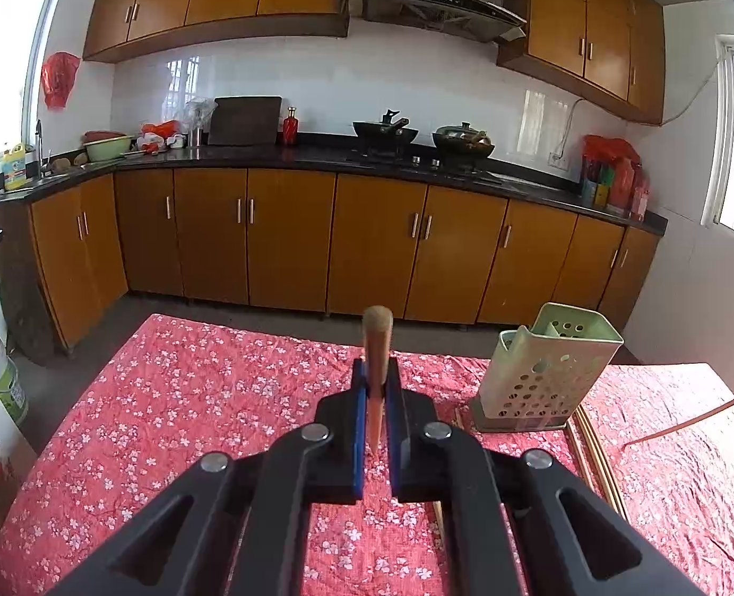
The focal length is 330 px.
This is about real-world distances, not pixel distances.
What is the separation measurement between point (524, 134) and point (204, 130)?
1960 mm

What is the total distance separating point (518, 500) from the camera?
61 mm

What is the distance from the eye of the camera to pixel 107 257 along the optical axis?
4.196ft

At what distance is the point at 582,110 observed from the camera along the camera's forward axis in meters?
1.57

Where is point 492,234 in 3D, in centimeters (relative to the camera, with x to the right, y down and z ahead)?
(58.4, -29.6, 142.0)

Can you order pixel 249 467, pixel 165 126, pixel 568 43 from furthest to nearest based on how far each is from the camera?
pixel 165 126
pixel 568 43
pixel 249 467

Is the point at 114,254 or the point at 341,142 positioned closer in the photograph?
the point at 114,254

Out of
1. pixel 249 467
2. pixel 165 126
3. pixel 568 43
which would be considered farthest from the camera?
pixel 165 126

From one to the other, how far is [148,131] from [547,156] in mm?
2535

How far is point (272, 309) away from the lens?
1.65 metres

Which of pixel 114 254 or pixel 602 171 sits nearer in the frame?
pixel 114 254

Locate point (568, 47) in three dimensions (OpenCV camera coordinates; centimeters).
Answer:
(106.6, -132.8, 109.5)

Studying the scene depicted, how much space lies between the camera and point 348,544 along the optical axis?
0.22m

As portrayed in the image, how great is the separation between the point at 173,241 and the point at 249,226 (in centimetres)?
43.2

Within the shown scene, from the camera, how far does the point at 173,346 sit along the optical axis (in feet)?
1.29

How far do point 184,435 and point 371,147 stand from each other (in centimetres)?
149.2

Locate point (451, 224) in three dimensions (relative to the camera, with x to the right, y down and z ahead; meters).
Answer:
(0.378, -0.329, 1.396)

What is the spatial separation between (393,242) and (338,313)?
17.90 inches

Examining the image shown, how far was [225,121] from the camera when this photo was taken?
5.135ft

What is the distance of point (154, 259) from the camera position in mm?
1437

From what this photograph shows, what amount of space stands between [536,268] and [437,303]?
1.825ft

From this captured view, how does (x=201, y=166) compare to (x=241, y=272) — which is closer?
(x=201, y=166)

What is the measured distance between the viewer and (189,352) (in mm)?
390
